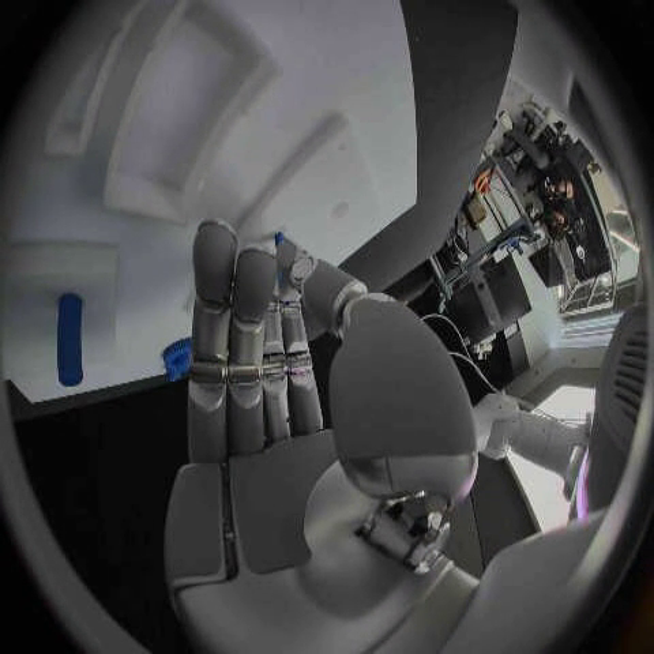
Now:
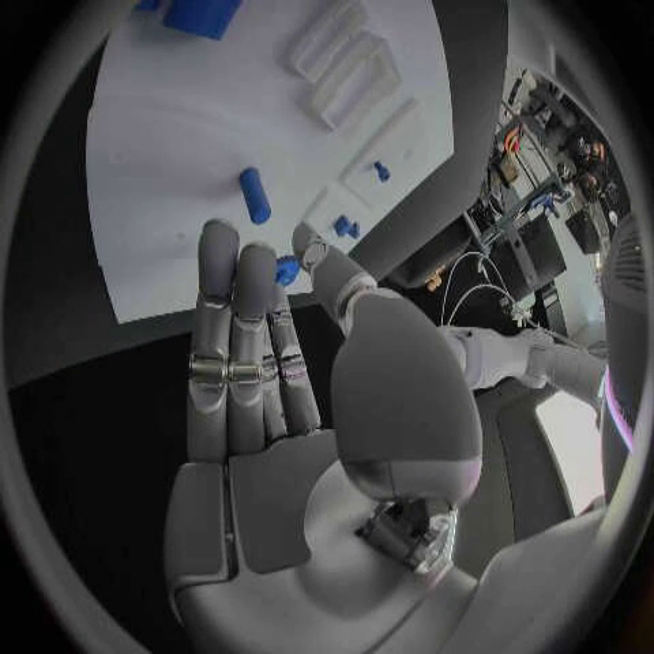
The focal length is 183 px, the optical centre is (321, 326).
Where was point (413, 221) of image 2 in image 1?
[365, 275]
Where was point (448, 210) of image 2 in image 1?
[409, 259]
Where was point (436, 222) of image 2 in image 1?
[395, 271]
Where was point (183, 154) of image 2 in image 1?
out of view
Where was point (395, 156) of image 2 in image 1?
[317, 212]
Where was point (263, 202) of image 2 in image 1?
[71, 359]
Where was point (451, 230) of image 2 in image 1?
[414, 269]
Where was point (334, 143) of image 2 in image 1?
[191, 213]
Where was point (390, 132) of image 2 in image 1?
[296, 178]
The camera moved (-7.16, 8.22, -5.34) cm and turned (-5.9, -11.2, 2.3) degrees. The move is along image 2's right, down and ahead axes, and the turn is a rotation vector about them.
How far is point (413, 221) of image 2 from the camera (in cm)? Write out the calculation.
Same point in image 1: (365, 275)
Lens distortion: too large to triangulate
Estimated depth: about 40.3 cm
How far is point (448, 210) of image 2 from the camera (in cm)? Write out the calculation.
Same point in image 1: (409, 259)
Lens distortion: too large to triangulate
Estimated depth: about 43.5 cm
